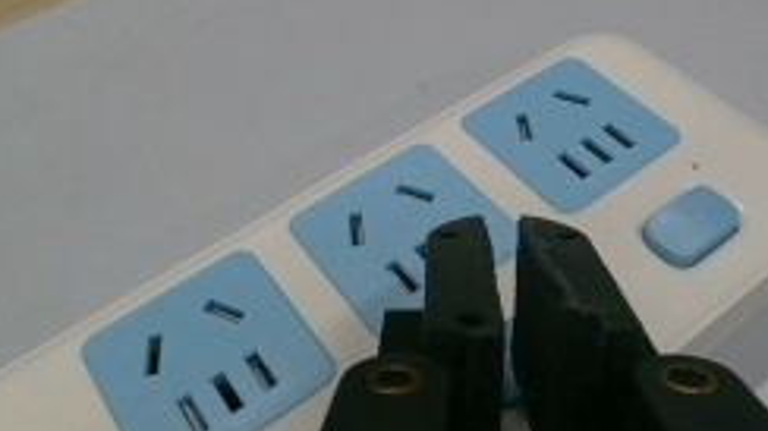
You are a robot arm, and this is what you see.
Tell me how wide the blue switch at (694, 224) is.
1.3 centimetres.
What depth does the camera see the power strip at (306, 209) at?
13.2 centimetres.
